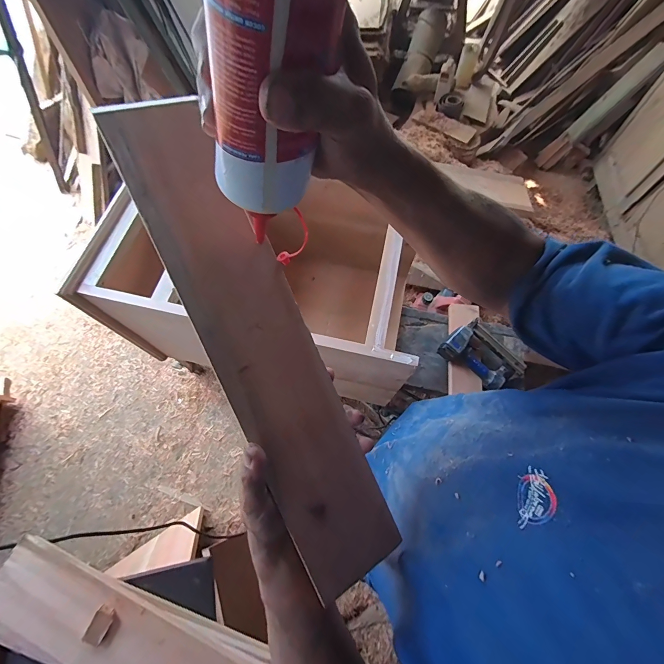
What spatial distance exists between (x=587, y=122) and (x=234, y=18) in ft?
7.612

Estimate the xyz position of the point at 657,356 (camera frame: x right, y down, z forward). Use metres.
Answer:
(0.217, 0.017, 0.220)

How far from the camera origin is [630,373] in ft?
0.762

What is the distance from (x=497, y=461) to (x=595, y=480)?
9.0 cm

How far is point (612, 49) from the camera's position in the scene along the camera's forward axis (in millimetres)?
1589

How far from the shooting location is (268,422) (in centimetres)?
28.6

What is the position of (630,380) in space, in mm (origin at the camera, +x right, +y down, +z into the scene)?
(207, 34, 229)

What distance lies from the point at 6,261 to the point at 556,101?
10.393ft

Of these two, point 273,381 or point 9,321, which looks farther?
point 9,321

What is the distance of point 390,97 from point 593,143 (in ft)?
4.110

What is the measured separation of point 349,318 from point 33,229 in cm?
204.0

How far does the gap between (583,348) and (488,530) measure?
170 millimetres

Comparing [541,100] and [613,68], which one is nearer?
[613,68]

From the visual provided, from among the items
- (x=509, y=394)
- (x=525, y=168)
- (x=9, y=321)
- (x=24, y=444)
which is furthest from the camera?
(x=525, y=168)

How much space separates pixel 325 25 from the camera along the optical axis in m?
0.147

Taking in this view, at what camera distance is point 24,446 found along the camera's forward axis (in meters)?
1.361

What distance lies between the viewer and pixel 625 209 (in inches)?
60.91

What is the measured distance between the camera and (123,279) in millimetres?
690

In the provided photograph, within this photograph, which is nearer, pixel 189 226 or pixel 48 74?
pixel 189 226

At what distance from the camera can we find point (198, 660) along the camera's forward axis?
410mm

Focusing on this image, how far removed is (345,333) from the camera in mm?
1046

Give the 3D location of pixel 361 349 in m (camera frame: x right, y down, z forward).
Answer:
(0.053, 0.032, 0.598)

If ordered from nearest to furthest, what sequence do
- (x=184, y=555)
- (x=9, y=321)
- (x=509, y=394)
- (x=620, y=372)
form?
(x=620, y=372)
(x=509, y=394)
(x=184, y=555)
(x=9, y=321)
